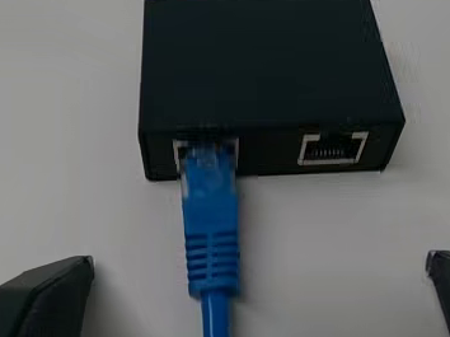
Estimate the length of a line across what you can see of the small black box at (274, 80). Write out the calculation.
True size ≈ 5.4 cm
Edge pixels: (141, 87), (390, 75)
Apparent size = √((390 − 141)² + (87 − 75)²) = 249 px
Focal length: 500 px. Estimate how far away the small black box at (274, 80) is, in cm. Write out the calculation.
Depth = focal length × true size ÷ apparent size = 500 × 5.4 ÷ 249 = 10.8 cm
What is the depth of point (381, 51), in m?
0.112
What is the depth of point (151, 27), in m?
0.118
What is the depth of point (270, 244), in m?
0.107
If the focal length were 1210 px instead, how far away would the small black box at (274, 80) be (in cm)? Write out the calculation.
Depth = focal length × true size ÷ apparent size = 1210 × 5.4 ÷ 249 = 26.2 cm
